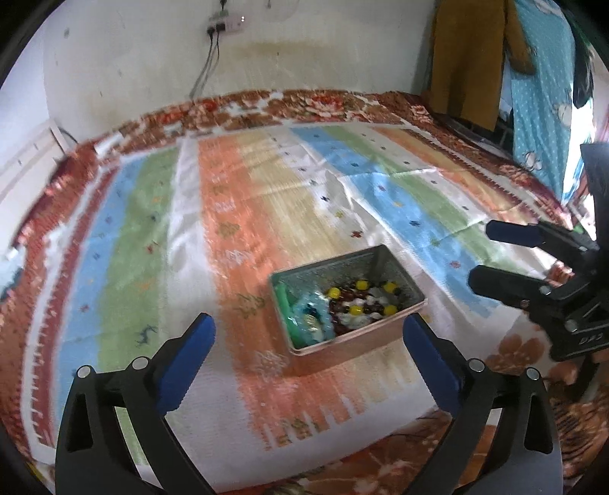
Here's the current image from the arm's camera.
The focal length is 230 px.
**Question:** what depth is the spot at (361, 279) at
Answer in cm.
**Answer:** The spot at (361, 279) sits about 28.8 cm away.

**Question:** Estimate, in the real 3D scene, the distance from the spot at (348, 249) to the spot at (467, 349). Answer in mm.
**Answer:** Close to 223 mm.

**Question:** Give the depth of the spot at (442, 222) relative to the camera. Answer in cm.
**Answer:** Roughly 41.8 cm.

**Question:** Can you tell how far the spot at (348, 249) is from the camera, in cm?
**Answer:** About 34.9 cm from the camera.

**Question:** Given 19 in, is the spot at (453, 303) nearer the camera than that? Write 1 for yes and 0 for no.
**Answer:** 1

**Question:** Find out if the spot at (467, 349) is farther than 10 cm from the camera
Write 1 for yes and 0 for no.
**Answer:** 1

